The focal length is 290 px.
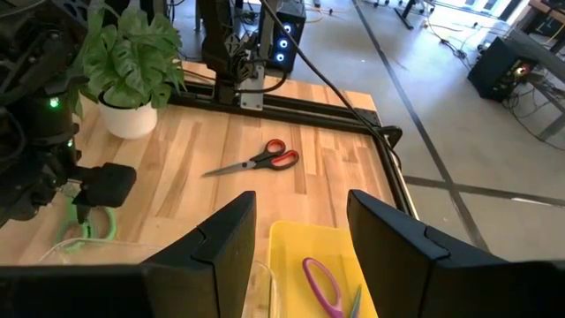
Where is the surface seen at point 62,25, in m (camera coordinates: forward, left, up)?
(0.252, 0.194, 0.117)

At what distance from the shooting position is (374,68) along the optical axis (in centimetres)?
300.7

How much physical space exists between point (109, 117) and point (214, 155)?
0.632 feet

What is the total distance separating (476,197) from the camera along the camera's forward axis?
6.421 feet

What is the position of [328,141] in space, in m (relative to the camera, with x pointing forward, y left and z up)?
(0.665, -0.109, 0.036)

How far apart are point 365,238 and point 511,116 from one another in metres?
3.72

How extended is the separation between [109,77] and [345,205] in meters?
0.44

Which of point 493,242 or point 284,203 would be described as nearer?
point 284,203

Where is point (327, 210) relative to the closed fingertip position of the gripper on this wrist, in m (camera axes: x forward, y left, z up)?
(0.421, -0.075, -0.079)

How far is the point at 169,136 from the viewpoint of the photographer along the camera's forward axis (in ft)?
1.87

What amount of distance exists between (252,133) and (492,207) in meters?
2.01

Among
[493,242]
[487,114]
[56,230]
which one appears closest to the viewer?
[56,230]

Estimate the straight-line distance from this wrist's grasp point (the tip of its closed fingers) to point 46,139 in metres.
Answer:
0.32

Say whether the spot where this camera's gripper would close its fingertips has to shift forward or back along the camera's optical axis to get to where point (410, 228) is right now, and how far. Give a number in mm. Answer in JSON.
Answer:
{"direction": "back", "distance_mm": 36}

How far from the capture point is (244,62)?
0.58 m

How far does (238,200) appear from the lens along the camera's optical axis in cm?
9.7

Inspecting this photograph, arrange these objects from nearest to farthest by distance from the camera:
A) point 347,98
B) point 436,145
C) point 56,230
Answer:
point 56,230 → point 347,98 → point 436,145

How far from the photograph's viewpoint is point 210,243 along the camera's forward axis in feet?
0.22

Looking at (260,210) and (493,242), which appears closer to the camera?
(260,210)

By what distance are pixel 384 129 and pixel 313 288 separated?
16.89 inches

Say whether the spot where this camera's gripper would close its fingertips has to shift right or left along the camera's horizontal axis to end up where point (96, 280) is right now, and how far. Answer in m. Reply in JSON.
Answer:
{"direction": "left", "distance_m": 0.033}

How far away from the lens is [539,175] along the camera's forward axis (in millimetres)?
2320

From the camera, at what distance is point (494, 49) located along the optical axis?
3.02 m

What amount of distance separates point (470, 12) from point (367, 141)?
4.77 m

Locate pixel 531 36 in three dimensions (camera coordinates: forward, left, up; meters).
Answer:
(3.064, -2.691, 1.295)

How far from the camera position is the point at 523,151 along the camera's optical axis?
8.246 ft

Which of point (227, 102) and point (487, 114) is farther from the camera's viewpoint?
point (487, 114)
